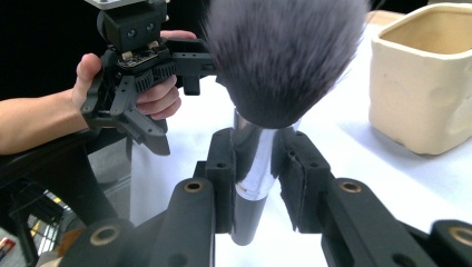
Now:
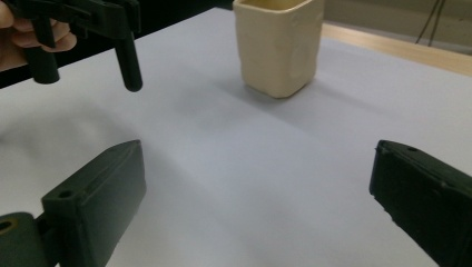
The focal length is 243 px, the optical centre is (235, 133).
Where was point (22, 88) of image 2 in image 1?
hidden
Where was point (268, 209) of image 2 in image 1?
out of view
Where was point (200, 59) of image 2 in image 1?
hidden
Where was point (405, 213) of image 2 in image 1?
on the gripper
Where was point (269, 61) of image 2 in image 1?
[417, 113]
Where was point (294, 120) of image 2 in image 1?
[447, 193]
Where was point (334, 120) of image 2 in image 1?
out of view
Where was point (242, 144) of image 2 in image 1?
hidden
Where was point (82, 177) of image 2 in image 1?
on the gripper
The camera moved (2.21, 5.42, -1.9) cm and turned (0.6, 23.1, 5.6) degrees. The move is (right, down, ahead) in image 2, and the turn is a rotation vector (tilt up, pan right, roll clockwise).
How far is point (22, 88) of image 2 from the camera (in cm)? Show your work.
In image 1: hidden, so can't triangulate
Estimated depth ≈ 41.9 cm
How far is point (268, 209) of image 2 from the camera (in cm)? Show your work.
In image 1: out of view, so can't triangulate
Estimated depth ≈ 20.3 cm
